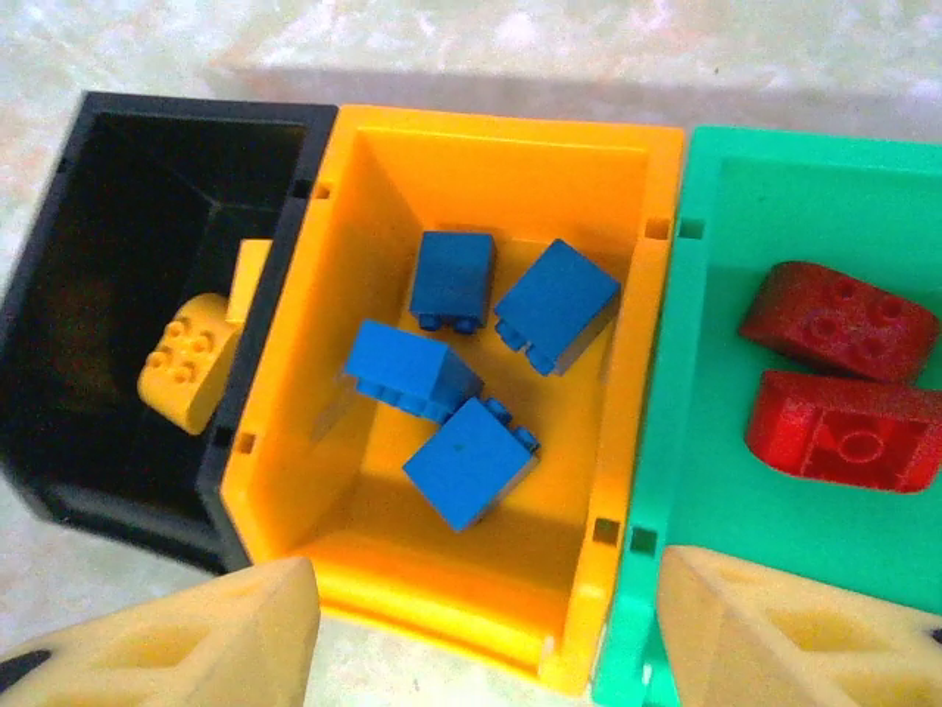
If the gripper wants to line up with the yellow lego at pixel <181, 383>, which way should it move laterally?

Left

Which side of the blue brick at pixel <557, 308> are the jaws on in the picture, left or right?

Left

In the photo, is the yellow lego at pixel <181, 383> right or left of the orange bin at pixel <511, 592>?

Left

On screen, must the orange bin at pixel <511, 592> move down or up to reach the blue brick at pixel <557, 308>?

Up

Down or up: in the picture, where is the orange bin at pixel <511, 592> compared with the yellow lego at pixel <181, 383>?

Down

